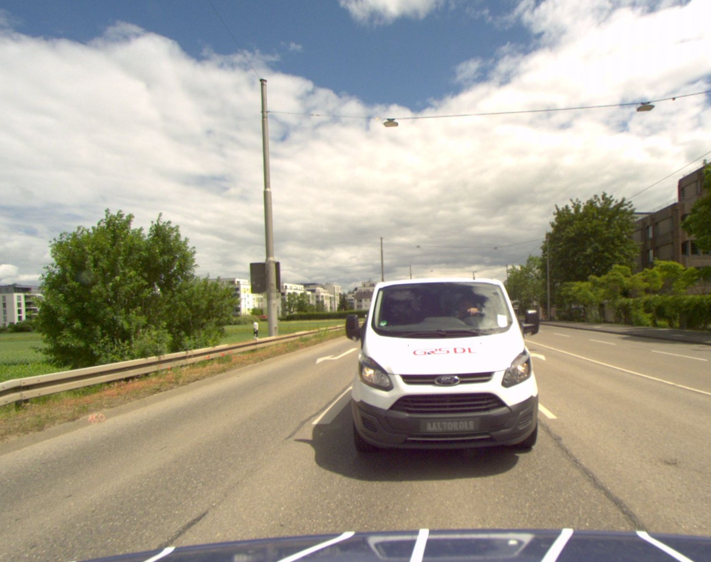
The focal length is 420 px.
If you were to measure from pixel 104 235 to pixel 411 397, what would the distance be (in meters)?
7.73

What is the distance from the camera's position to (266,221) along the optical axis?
17591mm

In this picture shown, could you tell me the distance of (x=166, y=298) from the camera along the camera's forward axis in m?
10.4

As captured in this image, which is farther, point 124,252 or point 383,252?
point 383,252

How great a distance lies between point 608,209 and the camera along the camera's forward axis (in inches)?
1761

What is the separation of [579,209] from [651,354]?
3765 centimetres

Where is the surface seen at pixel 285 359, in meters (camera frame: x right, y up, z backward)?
(-2.20, -2.64, -14.56)

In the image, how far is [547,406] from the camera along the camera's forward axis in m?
6.55

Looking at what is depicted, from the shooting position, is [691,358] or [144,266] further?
[691,358]

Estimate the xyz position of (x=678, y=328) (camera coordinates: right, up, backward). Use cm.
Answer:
(1998, -288, -2313)

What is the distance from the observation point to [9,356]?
115ft

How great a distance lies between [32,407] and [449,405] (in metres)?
6.44

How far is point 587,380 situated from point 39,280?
11139 mm

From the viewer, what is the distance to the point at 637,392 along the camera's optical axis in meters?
7.16

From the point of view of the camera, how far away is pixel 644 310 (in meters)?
28.1

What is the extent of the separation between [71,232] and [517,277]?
216ft

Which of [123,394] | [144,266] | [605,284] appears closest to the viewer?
[123,394]

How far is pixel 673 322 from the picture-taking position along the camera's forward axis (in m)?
26.8

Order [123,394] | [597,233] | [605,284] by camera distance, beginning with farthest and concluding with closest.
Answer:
1. [597,233]
2. [605,284]
3. [123,394]

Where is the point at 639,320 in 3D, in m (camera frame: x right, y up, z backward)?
(20.47, -2.75, -27.44)

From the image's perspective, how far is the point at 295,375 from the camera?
11.7m

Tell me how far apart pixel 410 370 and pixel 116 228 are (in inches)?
293

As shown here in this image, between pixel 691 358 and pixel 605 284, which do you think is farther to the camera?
pixel 605 284
